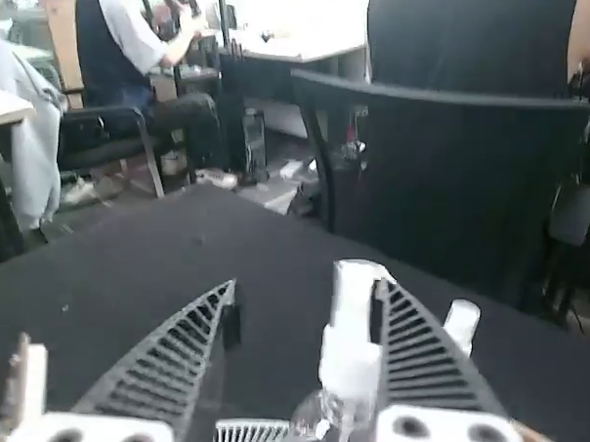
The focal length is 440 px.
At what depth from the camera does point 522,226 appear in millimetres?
689

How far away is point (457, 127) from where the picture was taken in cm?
65.5

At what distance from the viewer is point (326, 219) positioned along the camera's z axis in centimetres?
90.4

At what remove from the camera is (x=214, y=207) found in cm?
67.2

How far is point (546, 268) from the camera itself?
847mm

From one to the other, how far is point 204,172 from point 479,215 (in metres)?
1.673

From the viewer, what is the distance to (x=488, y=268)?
75.1 cm

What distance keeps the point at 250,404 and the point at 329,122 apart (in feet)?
1.938

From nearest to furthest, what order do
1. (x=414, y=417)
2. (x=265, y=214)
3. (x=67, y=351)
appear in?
(x=414, y=417)
(x=67, y=351)
(x=265, y=214)

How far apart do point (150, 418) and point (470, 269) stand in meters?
0.758

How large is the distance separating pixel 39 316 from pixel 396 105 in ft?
1.855

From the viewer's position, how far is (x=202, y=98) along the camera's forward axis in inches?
79.40

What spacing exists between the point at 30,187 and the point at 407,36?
4.562 feet

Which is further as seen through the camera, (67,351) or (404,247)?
(404,247)

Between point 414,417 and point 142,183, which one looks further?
point 142,183

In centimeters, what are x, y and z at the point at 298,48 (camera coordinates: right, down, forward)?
(1.4, -70.5, 179.9)

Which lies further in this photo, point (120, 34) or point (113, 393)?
point (120, 34)

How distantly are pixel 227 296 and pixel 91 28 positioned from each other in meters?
1.966

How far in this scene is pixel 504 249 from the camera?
28.30 inches

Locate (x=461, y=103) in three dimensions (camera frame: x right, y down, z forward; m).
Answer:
(0.232, -0.164, 0.624)

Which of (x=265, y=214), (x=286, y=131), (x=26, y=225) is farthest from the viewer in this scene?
(x=286, y=131)

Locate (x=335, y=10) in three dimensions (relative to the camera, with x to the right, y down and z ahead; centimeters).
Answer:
(18.0, -93.9, 196.7)

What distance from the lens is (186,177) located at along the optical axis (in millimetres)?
2243
